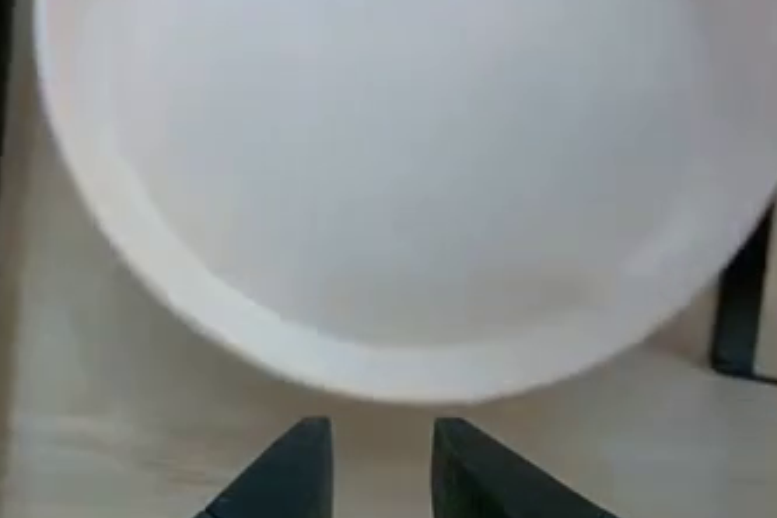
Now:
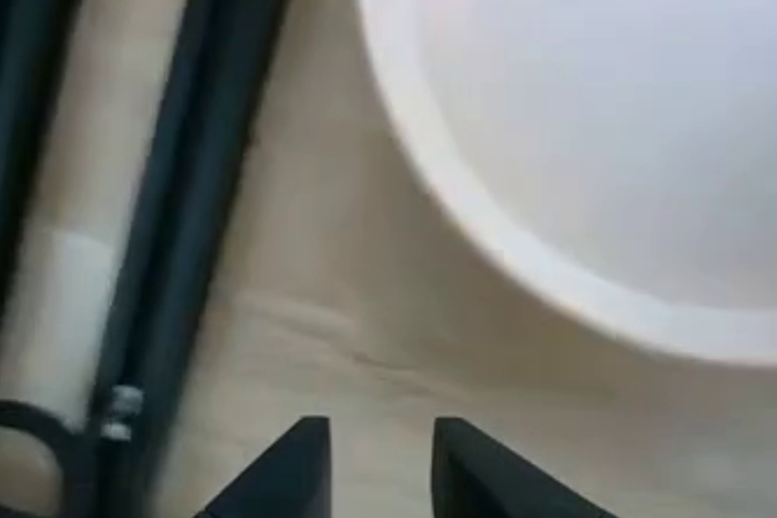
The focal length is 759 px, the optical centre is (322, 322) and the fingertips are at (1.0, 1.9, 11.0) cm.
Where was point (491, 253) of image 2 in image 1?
[225, 338]
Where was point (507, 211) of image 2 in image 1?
[240, 296]
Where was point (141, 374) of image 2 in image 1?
out of view
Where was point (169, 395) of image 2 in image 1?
out of view
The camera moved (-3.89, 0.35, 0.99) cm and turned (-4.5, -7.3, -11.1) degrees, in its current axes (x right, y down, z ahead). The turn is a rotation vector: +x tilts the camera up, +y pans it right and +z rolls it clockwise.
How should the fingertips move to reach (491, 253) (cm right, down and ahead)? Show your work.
In image 1: (225, 338)
Lens distortion: small
Corrected for the turn = (225, 338) rotated by (4.5, 7.3, 11.1) degrees = (326, 269)
Parallax in x = 326 − 491 = -165 px
Pixels from centre = 326 − 322 = 4 px
Depth = (focal length × move right − pixels from centre × move ahead) ÷ parallax = (759 × (-3.89) − 4 × 0.99) ÷ (-165) = (-2952.51 − 3.96) ÷ (-165) = -2956.47 ÷ (-165) = 17.9 cm
Right of the camera = (x − centre x) × depth ÷ focal length = (491 − 322) × 17.9 ÷ 759 = 4.0 cm
Down from the camera = (y − centre y) × depth ÷ focal length = (253 − 322) × 17.9 ÷ 759 = -1.6 cm
Offset = (right, down, depth) − fingertips = (4.0, -1.6, 17.9) − (1.0, 1.9, 11.0) = (3.0, -3.5, 6.9) cm
Between the fingers? no
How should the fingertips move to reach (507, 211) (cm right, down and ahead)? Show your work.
In image 1: (240, 296)
Lens distortion: small
Corrected for the turn = (240, 296) rotated by (4.5, 7.3, 11.1) degrees = (349, 231)
Parallax in x = 349 − 507 = -158 px
Pixels from centre = 349 − 322 = 27 px
Depth = (focal length × move right − pixels from centre × move ahead) ÷ parallax = (759 × (-3.89) − 27 × 0.99) ÷ (-158) = (-2952.51 − 26.73) ÷ (-158) = -2979.24 ÷ (-158) = 18.9 cm
Right of the camera = (x − centre x) × depth ÷ focal length = (507 − 322) × 18.9 ÷ 759 = 4.6 cm
Down from the camera = (y − centre y) × depth ÷ focal length = (211 − 322) × 18.9 ÷ 759 = -2.8 cm
Offset = (right, down, depth) − fingertips = (4.6, -2.8, 18.9) − (1.0, 1.9, 11.0) = (3.6, -4.7, 7.9) cm
Between the fingers? no
